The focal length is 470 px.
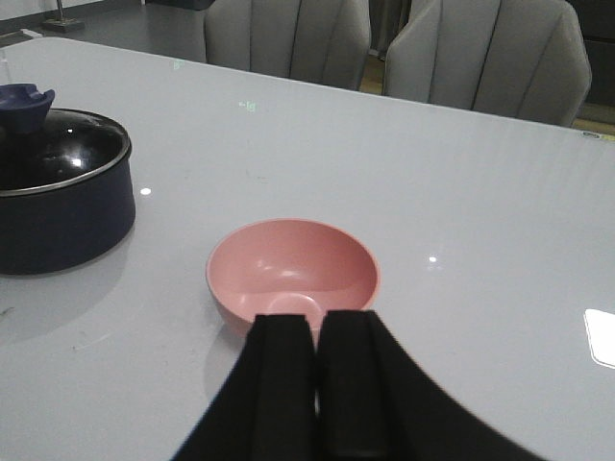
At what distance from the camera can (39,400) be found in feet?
1.050

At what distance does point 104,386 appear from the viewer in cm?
33.3

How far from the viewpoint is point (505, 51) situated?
46.52 inches

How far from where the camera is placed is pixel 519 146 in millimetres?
731

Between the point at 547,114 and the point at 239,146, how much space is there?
82.0 cm

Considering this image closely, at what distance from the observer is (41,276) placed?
0.421 metres

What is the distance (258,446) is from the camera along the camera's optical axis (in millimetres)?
70

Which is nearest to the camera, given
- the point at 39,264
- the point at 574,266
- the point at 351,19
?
the point at 39,264

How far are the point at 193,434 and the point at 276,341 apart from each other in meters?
0.027

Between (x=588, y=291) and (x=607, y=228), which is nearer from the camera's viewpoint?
(x=588, y=291)

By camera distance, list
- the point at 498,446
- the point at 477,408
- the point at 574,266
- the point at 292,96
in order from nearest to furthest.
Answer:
the point at 498,446
the point at 477,408
the point at 574,266
the point at 292,96

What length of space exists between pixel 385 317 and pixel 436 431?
348 mm

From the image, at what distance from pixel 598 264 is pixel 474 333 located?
0.640 ft

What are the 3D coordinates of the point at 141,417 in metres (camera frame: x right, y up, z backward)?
(-0.108, -0.131, -0.315)

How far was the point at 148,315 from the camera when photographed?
39.1 centimetres

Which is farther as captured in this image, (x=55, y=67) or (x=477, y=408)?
(x=55, y=67)

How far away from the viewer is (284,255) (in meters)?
0.419

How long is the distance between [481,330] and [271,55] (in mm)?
1169

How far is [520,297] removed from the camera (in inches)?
17.47

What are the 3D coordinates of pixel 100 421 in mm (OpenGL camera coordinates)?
(-133, -132, -311)

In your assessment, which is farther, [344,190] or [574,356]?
[344,190]

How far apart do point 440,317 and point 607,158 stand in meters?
0.485

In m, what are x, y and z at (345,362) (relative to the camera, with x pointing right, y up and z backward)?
(0.008, -0.027, -0.091)
